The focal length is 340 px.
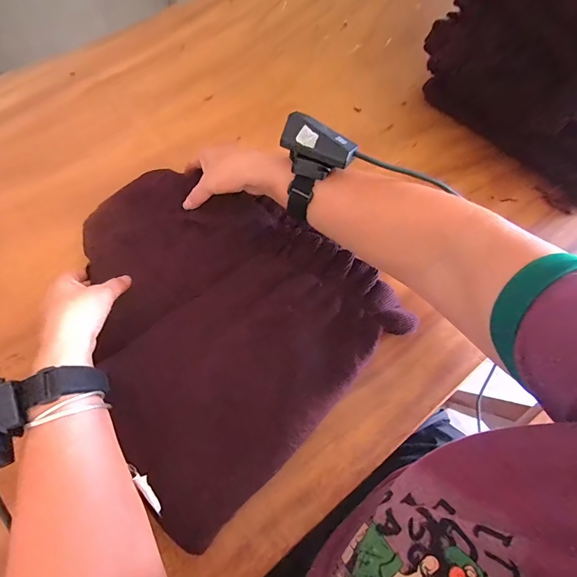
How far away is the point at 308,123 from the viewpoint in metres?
0.307

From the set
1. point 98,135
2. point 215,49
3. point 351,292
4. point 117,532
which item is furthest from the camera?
point 215,49

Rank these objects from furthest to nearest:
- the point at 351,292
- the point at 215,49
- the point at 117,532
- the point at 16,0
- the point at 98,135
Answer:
1. the point at 16,0
2. the point at 215,49
3. the point at 98,135
4. the point at 351,292
5. the point at 117,532

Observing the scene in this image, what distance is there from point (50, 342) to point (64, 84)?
46.8 cm

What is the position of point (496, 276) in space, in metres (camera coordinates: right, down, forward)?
(0.158, -0.009, 0.260)

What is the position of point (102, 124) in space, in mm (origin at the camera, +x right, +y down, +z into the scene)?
(-279, -246, 507)

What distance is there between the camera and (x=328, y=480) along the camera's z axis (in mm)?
316

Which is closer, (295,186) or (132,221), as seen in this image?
(295,186)

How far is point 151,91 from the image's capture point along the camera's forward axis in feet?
1.736

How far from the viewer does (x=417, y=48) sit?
0.505 meters

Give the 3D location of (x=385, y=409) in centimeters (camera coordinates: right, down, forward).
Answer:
(9.7, 12.2, 33.9)

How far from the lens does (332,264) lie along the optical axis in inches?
15.30

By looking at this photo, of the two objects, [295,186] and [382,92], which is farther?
[382,92]

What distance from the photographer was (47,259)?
0.427 m

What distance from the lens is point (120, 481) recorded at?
9.96 inches

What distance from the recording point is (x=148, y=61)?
538 millimetres

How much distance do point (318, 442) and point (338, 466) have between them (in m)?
0.028

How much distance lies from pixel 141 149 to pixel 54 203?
5.52 inches

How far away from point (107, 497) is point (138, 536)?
0.115ft

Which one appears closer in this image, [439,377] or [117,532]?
[117,532]

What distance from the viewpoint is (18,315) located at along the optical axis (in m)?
0.390

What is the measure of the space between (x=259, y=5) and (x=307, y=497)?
75.4 centimetres

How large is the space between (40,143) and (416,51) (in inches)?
22.45
